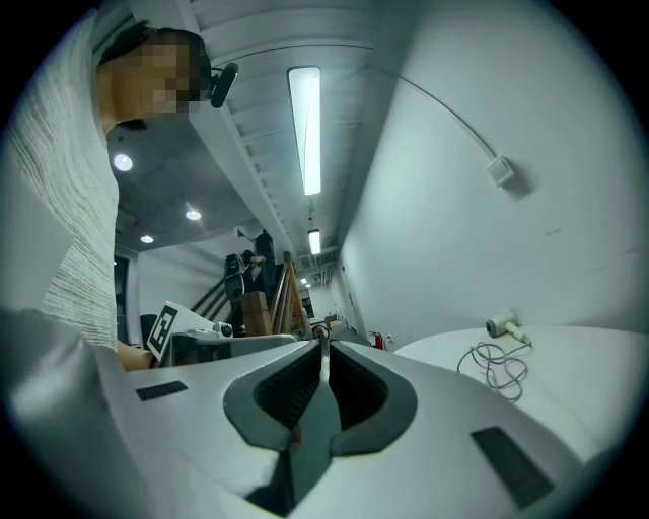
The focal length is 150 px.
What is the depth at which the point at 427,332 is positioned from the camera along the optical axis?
0.987 metres

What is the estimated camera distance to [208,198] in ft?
6.287

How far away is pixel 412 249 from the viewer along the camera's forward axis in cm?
103.0

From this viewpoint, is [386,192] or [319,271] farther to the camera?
[319,271]

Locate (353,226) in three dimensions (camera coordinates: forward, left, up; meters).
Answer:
(2.241, -0.426, 0.542)

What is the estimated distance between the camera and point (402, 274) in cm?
124.7

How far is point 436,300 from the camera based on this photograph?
86.1 cm

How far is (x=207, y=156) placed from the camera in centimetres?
133.4

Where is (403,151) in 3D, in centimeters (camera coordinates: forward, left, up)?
(80.3, -50.9, 72.7)

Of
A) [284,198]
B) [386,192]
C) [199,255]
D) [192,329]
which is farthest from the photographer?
[199,255]

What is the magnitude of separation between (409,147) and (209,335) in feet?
3.903

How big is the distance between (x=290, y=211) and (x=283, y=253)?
114.0cm

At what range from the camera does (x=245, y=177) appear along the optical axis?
4.051ft

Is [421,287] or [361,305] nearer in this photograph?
[421,287]

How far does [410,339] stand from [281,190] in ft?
7.302

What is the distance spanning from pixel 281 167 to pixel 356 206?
1031 mm

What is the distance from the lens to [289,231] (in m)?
2.830

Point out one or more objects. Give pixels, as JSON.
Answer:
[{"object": "dryer", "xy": [502, 327]}]
